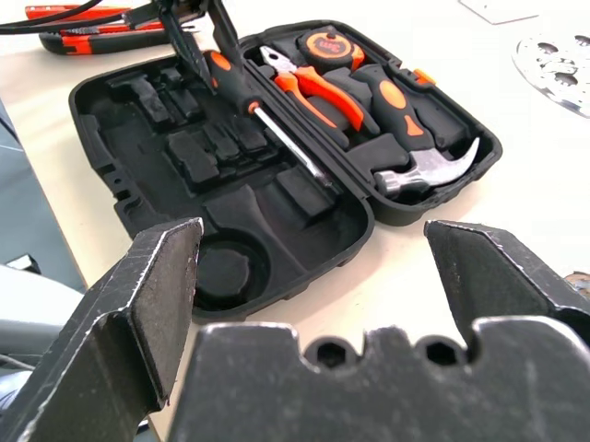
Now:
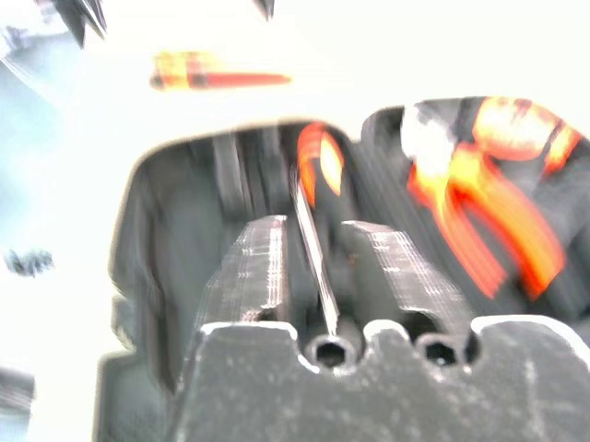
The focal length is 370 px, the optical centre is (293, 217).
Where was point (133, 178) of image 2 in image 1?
[73, 105]
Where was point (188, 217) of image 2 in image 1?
[124, 131]
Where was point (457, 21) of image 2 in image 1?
out of view
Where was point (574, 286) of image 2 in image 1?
[371, 124]
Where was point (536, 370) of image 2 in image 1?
on the gripper
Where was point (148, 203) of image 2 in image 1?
[93, 121]
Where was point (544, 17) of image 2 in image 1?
out of view
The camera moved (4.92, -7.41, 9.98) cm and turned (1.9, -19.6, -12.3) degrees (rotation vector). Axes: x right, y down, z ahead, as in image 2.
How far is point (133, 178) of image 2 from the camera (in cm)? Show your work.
Match in image 1: (73, 105)
Lens distortion: small
Corrected for the turn = (73, 105) rotated by (-1.9, 19.6, 12.3) degrees = (244, 104)
Disparity in x = 244 - 133 = 111 px
Pixels from centre = 244 - 293 = -49 px
Depth = (focal length * move right - pixels from centre * move ahead) / disparity = (370 * 4.92 - (-49) * 9.98) / 111 = (1820.4 - (-489.02)) / 111 = 2309.42 / 111 = 20.8 cm
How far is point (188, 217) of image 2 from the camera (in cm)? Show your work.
Match in image 1: (124, 131)
Lens distortion: small
Corrected for the turn = (124, 131) rotated by (-1.9, 19.6, 12.3) degrees = (279, 132)
Disparity in x = 279 - 188 = 91 px
Pixels from centre = 279 - 293 = -14 px
Depth = (focal length * move right - pixels from centre * move ahead) / disparity = (370 * 4.92 - (-14) * 9.98) / 91 = (1820.4 - (-139.72)) / 91 = 1960.12 / 91 = 21.5 cm
